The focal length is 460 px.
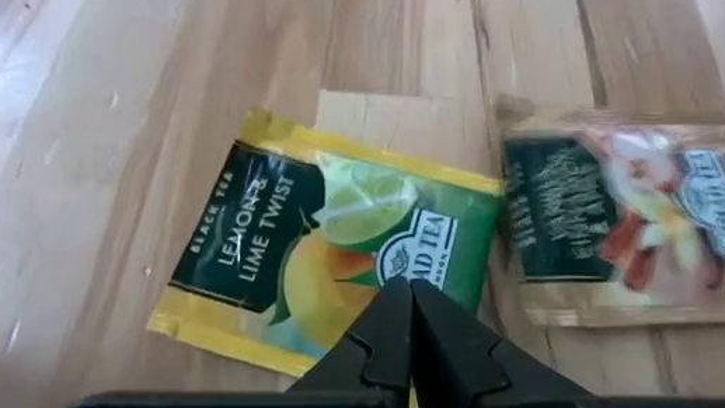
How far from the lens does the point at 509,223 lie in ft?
0.391

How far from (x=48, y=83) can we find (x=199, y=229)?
77 mm

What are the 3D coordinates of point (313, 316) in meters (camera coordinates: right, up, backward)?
(-0.012, -0.027, -0.107)

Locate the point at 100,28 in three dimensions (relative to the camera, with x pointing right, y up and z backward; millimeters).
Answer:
(-87, 58, -155)

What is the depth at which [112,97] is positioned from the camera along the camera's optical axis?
0.142 m

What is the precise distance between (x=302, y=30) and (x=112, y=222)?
0.277ft

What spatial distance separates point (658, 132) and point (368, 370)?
120mm

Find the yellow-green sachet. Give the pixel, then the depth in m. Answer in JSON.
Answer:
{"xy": [330, 255], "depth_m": 0.113}

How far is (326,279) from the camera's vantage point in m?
0.111

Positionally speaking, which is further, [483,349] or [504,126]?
[504,126]

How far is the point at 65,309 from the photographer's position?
0.113m

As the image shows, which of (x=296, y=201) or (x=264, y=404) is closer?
(x=264, y=404)

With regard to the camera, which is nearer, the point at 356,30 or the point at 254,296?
the point at 254,296

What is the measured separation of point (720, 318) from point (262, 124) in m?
0.131

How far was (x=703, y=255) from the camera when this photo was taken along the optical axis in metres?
0.114

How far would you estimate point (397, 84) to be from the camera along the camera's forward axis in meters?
0.143

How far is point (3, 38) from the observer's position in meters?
0.153

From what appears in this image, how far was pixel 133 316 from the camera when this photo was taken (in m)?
0.112
